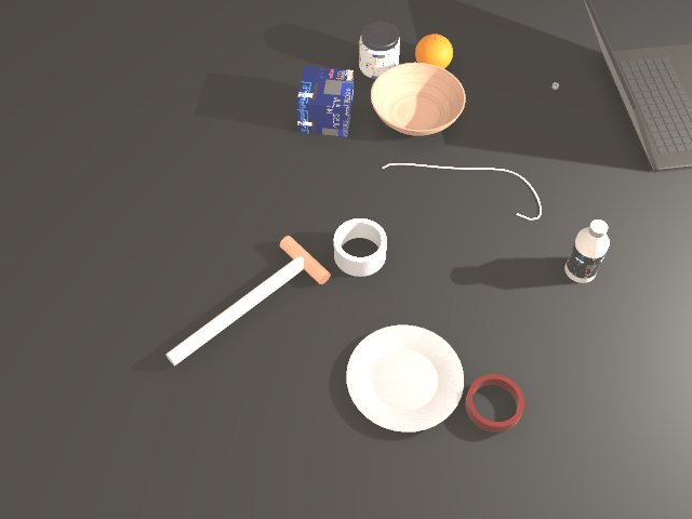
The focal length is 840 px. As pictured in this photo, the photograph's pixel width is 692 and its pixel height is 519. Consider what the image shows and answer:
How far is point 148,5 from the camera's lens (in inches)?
76.02

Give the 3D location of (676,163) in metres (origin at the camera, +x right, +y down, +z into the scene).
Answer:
(0.654, -0.189, 1.662)

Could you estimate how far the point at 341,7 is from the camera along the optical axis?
1932 mm

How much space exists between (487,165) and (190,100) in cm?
63.1

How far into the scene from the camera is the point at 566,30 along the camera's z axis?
74.46 inches

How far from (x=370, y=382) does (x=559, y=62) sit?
0.878 metres

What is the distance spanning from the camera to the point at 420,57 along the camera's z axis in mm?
1778

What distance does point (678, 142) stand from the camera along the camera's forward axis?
1692 millimetres

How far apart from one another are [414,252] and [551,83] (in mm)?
538

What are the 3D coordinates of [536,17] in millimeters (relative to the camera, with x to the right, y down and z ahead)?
(435, -550, 1915)

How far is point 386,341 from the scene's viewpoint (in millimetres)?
1443

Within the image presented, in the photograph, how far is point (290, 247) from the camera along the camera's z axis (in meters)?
1.533

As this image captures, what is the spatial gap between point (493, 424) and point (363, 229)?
1.414 ft

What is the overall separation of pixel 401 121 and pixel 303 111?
21.0 centimetres

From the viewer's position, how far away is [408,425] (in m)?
1.356

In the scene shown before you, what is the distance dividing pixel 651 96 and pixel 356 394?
3.020 feet

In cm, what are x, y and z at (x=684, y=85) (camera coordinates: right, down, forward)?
(71.9, -36.8, 178.1)

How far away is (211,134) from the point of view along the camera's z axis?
5.628ft
